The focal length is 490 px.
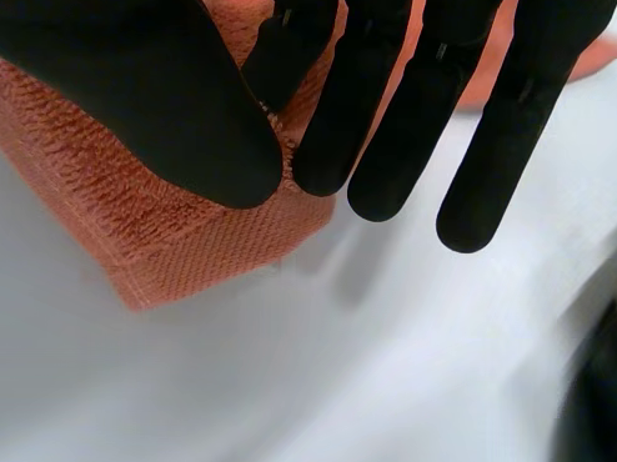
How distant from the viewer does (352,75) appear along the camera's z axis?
4.82 inches

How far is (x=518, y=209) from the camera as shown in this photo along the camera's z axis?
0.774 feet

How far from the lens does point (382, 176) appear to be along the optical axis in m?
0.123

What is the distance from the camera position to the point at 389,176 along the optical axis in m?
0.122
